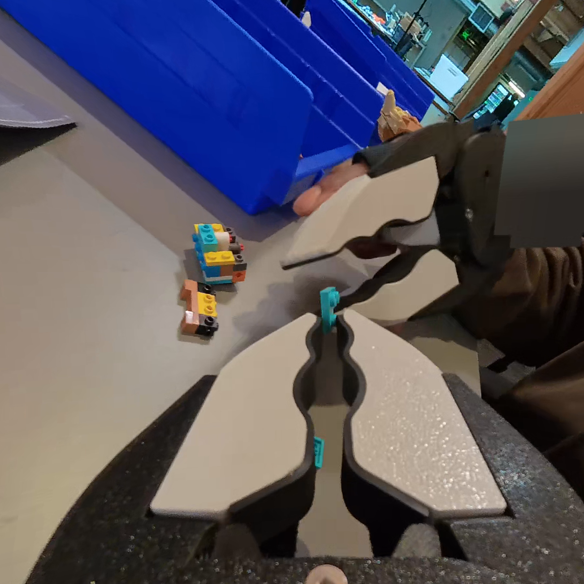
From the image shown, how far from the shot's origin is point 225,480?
0.07 meters

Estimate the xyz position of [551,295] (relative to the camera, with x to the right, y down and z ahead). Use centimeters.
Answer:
(26.4, 0.5, 34.2)

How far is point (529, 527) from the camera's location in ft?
0.17

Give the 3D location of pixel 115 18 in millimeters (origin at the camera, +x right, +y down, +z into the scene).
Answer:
(-113, -177, 283)

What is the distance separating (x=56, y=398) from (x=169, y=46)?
0.778 feet

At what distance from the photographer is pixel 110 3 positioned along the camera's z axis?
0.28 meters

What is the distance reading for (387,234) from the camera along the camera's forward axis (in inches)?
8.50

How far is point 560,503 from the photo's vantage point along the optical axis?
0.180 feet

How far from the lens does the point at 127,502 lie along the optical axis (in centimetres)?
6.3

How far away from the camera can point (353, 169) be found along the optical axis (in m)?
0.19

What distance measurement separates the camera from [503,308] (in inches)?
13.43

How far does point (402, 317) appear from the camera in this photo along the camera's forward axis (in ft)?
0.61

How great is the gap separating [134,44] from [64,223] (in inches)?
5.97

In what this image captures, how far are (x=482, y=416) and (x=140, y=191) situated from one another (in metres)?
0.25

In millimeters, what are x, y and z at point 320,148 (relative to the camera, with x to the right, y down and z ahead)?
(37, -161, 446)

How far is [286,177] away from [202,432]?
0.23 meters
